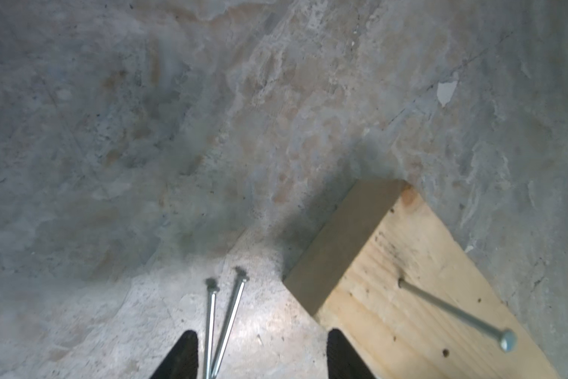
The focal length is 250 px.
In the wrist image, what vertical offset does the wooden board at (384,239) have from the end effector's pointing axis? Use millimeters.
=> Just 15 mm up.
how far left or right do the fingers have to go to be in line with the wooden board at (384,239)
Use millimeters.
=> Estimate: 60 mm to the right.
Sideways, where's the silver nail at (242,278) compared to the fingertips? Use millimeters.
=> About 11 mm to the left.
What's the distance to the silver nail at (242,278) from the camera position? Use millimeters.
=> Depth: 140 mm.
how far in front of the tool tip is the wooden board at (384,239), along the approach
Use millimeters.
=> About 38 mm along the axis.
